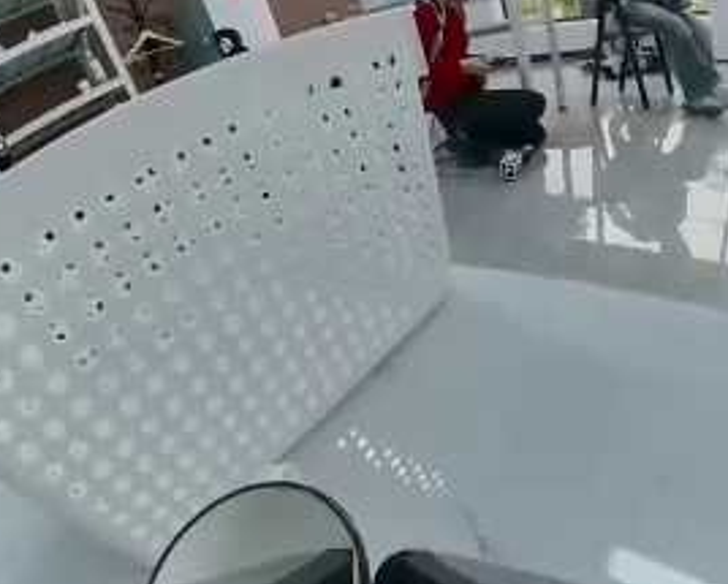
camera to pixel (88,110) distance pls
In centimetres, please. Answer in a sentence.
Seen from the camera, pixel (88,110) lies at a depth of 249.9 cm.

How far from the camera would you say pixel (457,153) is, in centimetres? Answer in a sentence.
Pixel (457,153) is at a depth of 184.7 cm.

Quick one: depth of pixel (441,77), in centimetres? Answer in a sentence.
The range from the camera to pixel (441,77) is 162.1 cm.

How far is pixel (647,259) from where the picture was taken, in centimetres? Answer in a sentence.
From the lens, pixel (647,259) is about 101.4 cm away.

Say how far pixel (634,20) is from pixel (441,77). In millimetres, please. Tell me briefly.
Straight-line distance, pixel (634,20) to pixel (441,77): 1250 mm.

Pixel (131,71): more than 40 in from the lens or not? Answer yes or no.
yes

